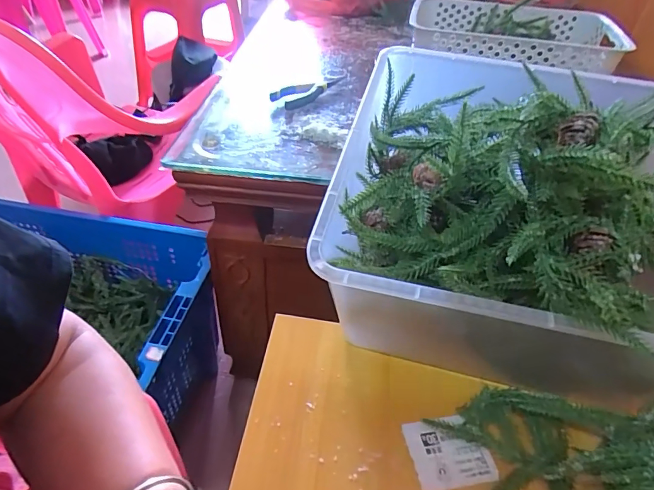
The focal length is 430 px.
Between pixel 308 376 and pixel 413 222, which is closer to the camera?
pixel 413 222

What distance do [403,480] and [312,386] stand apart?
0.095 m

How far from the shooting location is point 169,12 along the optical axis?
1540 mm

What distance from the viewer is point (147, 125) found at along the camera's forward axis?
689 millimetres

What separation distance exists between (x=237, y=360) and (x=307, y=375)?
0.529 metres

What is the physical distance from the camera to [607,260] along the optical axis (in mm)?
263

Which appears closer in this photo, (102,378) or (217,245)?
(102,378)

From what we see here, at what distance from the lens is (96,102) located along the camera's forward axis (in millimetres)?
593

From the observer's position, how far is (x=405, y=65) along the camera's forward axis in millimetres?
456

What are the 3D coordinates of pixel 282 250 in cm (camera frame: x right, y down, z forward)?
(-6.8, 0.7, 65.3)

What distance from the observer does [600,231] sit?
274mm

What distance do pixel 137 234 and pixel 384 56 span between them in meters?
0.589

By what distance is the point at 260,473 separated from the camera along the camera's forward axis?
30.9 centimetres

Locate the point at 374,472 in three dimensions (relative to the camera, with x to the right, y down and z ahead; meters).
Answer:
(0.033, 0.162, 0.316)

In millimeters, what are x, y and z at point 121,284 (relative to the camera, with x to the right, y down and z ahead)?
(-407, 77, 844)

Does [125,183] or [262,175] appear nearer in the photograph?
[262,175]

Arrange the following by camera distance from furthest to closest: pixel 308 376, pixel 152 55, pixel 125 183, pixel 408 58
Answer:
pixel 152 55
pixel 125 183
pixel 408 58
pixel 308 376

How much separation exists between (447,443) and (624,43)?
24.66 inches

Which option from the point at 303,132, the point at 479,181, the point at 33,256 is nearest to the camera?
the point at 33,256

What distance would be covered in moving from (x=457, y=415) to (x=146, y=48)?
5.972ft

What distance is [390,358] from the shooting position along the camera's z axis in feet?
1.264

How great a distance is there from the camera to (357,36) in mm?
1018

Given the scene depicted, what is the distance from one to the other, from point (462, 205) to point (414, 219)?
1.41 inches
